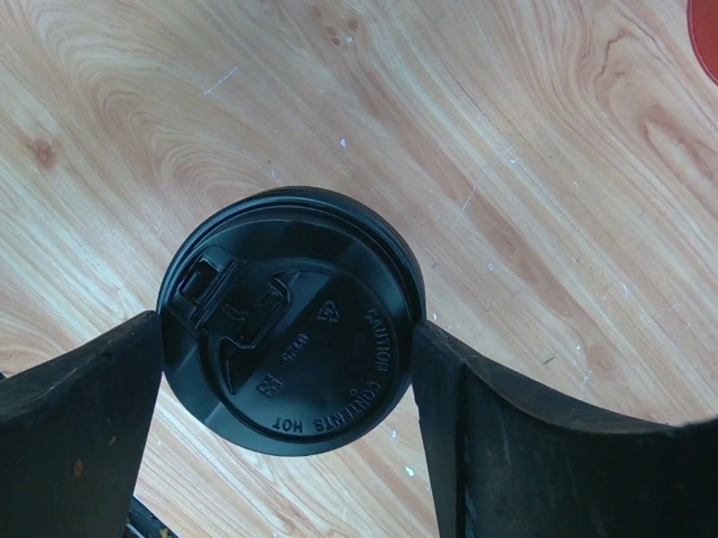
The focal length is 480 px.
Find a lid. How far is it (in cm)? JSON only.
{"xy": [291, 299], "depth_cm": 14.2}
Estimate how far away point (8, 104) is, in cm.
25.5
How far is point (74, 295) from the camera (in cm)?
27.4
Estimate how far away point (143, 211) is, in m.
0.263
